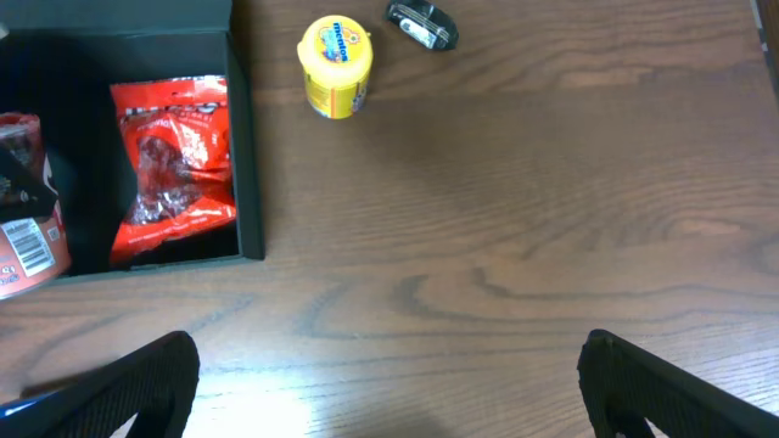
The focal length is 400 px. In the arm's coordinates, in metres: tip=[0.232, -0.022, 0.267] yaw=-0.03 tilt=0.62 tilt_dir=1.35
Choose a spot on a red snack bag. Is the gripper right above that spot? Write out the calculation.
Red snack bag: at (172, 111)
Spot straight below the gripper: (347, 307)
Offset right in the image ≈ -0.152 m
Offset up in the image ≈ 0.163 m
Image right, in the arm's axes = (cos(yaw), sin(yaw)) = (cos(-0.03), sin(-0.03)) = (1.000, -0.030)
Image up, in the arm's axes = (-sin(yaw), cos(yaw)) = (0.030, 1.000)
Move = offset right * image right + offset up * image up = -0.152 * (1.000, -0.030) + 0.163 * (0.030, 1.000) = (-0.147, 0.168) m
Goal = tip + move = (0.232, -0.022) + (-0.147, 0.168) = (0.085, 0.146) m
Length of the move = sqrt((-0.147)^2 + 0.168^2) = 0.223 m
Lined up (within 0.02 m)? 0.223 >= 0.02, so no
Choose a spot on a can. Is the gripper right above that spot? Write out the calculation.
Can: at (334, 48)
Spot straight below the gripper: (347, 307)
Offset right in the image ≈ -0.019 m
Offset up in the image ≈ 0.200 m
Image right, in the arm's axes = (cos(yaw), sin(yaw)) = (cos(-0.03), sin(-0.03)) = (1.000, -0.030)
Image up, in the arm's axes = (-sin(yaw), cos(yaw)) = (0.030, 1.000)
Move = offset right * image right + offset up * image up = -0.019 * (1.000, -0.030) + 0.200 * (0.030, 1.000) = (-0.013, 0.201) m
Goal = tip + move = (0.232, -0.022) + (-0.013, 0.201) = (0.219, 0.179) m
Length of the move = sqrt((-0.013)^2 + 0.201^2) = 0.201 m
Lined up (within 0.02 m)? 0.201 >= 0.02, so no
